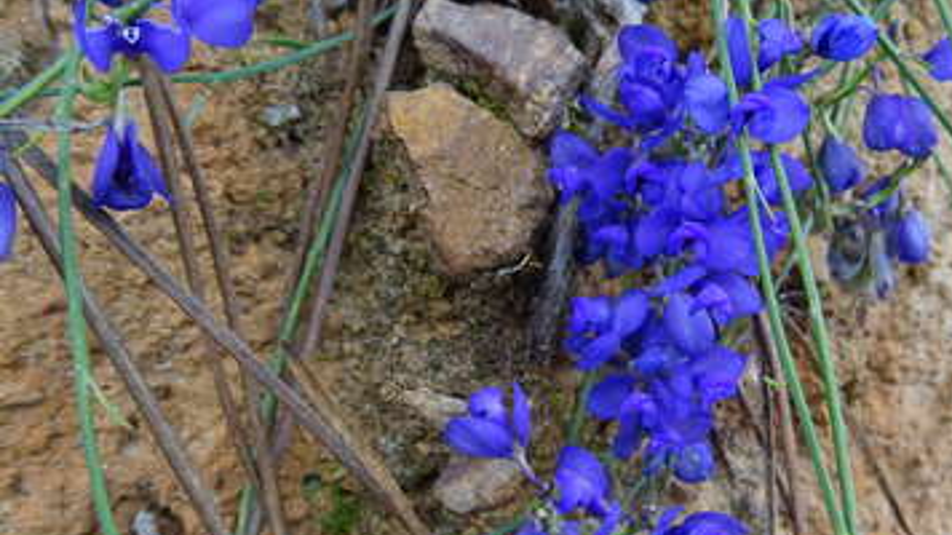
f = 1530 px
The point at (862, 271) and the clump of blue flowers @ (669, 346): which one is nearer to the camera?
The clump of blue flowers @ (669, 346)
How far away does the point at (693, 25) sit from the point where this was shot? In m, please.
0.209 m
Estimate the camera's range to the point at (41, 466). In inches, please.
6.7 in
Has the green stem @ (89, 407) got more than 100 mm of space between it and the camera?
Yes
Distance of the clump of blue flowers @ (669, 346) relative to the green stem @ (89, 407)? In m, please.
0.062 m
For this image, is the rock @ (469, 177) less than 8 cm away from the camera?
No
